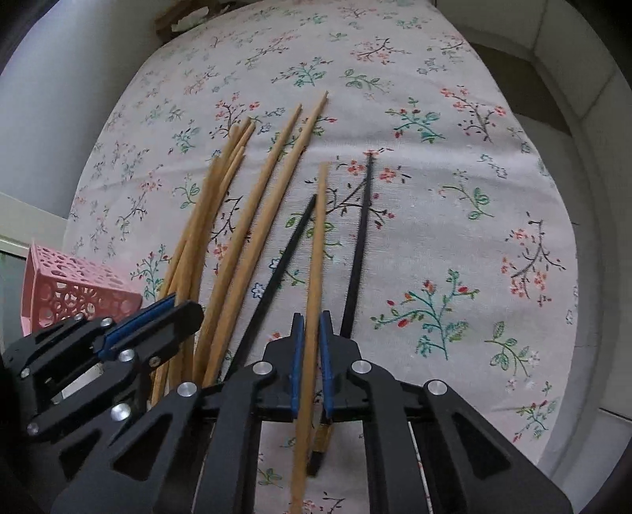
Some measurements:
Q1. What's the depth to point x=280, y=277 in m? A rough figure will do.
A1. 0.14 m

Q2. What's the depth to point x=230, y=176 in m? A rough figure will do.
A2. 0.16 m

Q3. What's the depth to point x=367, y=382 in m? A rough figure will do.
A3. 0.07 m

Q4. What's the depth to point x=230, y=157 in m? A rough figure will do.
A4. 0.16 m

